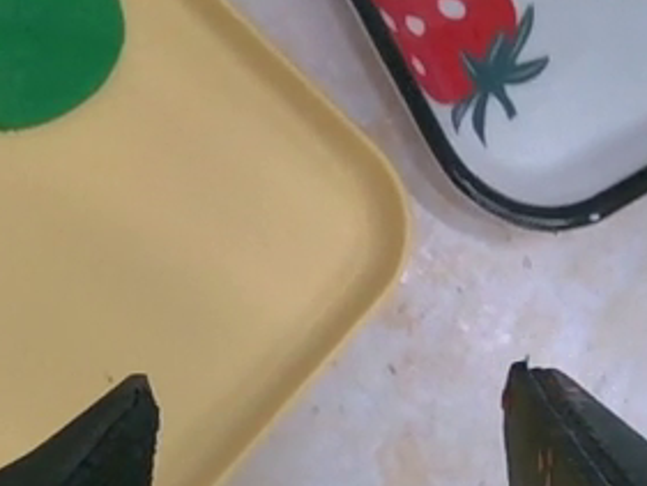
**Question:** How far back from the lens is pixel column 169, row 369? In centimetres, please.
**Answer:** 30.0 cm

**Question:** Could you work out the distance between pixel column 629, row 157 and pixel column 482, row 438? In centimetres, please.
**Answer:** 11.3 cm

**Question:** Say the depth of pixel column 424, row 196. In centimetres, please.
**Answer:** 33.3 cm

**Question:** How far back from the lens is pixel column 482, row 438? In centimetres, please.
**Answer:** 32.4 cm

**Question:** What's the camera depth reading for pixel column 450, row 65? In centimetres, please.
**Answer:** 33.9 cm

